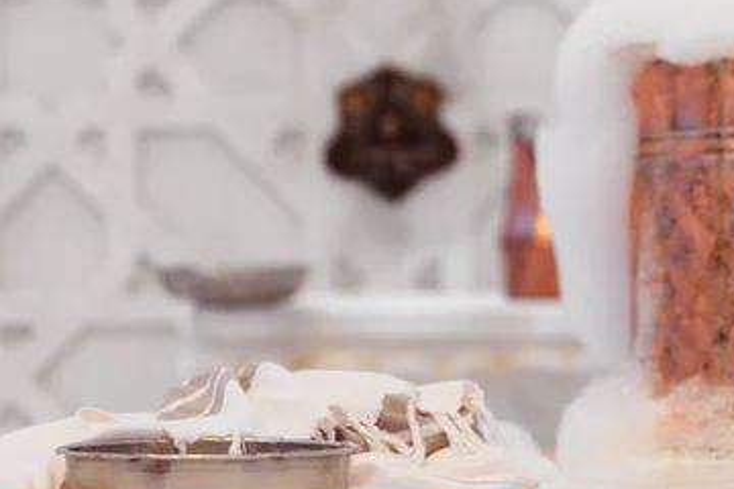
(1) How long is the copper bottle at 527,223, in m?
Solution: 0.27 meters.
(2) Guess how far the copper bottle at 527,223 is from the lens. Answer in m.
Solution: 4.47 meters.
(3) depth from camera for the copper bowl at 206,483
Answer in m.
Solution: 1.78 meters.
